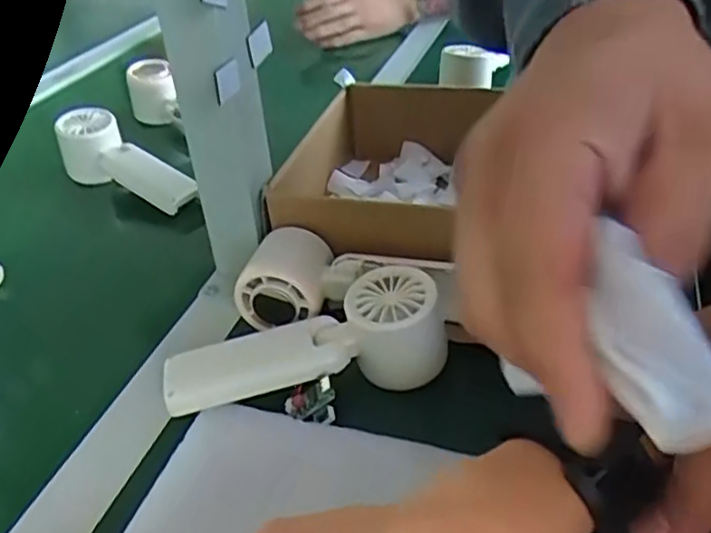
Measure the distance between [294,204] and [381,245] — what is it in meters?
0.064

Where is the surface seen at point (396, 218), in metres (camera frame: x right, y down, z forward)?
(0.026, -0.031, 0.418)

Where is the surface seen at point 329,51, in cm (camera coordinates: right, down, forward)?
(-3.8, -31.0, 94.1)

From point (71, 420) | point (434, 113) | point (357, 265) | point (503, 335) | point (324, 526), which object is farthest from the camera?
point (71, 420)

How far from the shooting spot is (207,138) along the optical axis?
0.431m

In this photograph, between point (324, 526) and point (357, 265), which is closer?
point (324, 526)

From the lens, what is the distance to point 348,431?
14.32 inches

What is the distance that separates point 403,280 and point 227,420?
130mm

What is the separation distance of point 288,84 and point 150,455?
73.4cm

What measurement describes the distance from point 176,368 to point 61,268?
25.53 inches

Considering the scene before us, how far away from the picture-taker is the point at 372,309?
1.236 feet

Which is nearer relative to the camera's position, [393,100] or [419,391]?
[419,391]

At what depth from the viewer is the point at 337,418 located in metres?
0.367

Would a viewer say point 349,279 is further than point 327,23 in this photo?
No

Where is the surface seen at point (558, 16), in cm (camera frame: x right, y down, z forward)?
(7.5, -9.2, 24.0)

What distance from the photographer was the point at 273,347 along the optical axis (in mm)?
389

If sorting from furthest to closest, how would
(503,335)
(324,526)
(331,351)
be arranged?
1. (331,351)
2. (324,526)
3. (503,335)

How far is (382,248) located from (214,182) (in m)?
0.125

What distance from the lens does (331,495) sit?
385 millimetres

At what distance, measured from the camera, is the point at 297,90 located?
100.1 centimetres

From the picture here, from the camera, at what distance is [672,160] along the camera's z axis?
193 mm

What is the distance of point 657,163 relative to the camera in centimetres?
19.2

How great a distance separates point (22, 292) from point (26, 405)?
168 mm
